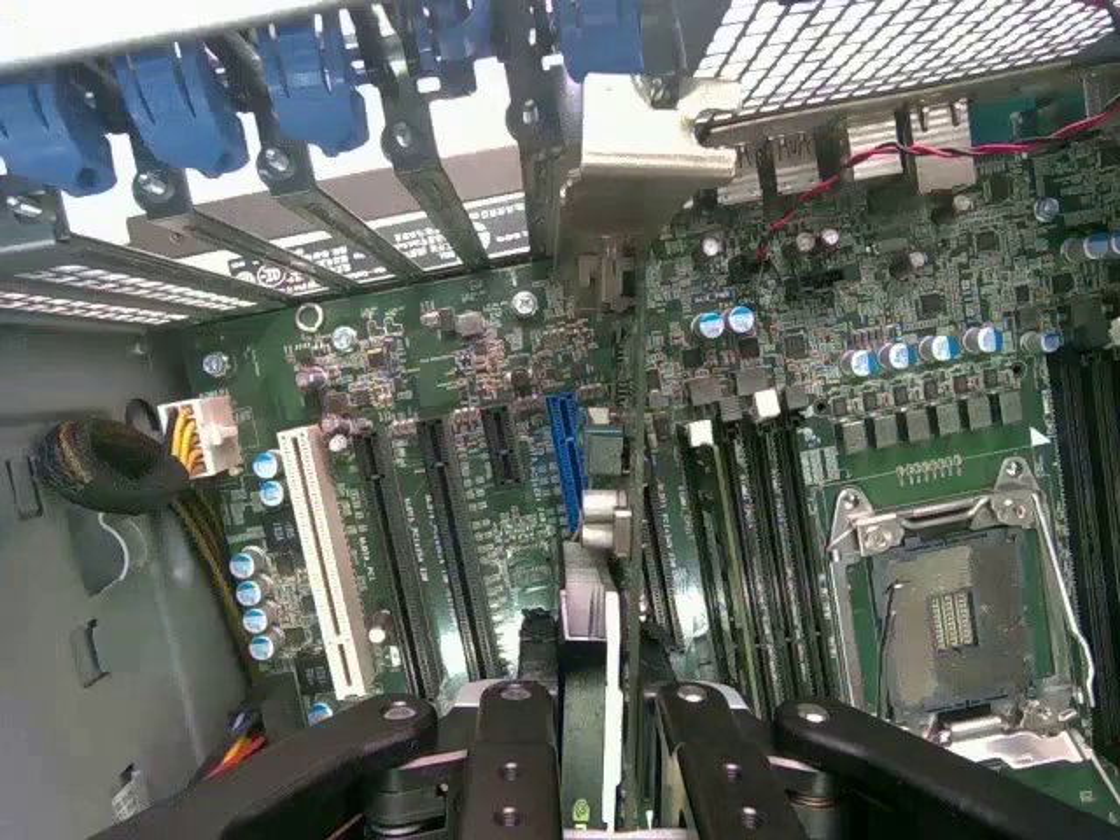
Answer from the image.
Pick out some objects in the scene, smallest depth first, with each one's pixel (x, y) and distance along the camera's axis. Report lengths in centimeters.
- white power connector: [216, 427], 20.8 cm
- white PCI slot: [326, 552], 21.4 cm
- black memory slot: [499, 429], 22.3 cm
- black memory slot: [392, 557], 22.5 cm
- black memory slot: [763, 517], 22.6 cm
- black memory slot: [1085, 385], 22.6 cm
- black memory slot: [658, 576], 22.7 cm
- black memory slot: [469, 602], 22.7 cm
- green motherboard: [858, 490], 22.8 cm
- black memory slot: [802, 555], 22.8 cm
- black memory slot: [716, 606], 22.9 cm

